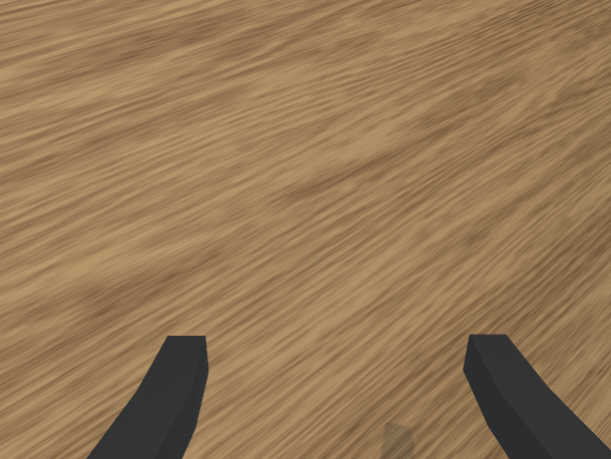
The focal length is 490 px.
- camera-to-spot at pixel (310, 121) distance: 15.8 centimeters.
- more distant: the spot at pixel (125, 137) or the spot at pixel (602, 311): The spot at pixel (602, 311).
- depth reading for the spot at pixel (147, 83): 13.7 centimeters.
- spatial distance the spot at pixel (125, 137) to the spot at pixel (324, 273): 6.9 centimeters.
- the spot at pixel (173, 112) depth value: 13.9 centimeters.
- the spot at pixel (142, 338) depth estimate: 12.7 centimeters.
